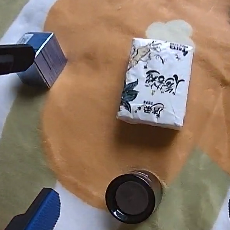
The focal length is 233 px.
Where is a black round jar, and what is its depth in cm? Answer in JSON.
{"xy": [133, 199], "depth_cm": 14.8}
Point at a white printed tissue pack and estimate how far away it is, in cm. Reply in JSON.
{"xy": [156, 82], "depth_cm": 16.5}
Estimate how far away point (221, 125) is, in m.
0.17
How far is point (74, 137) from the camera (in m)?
0.19
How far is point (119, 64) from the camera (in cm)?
20.6
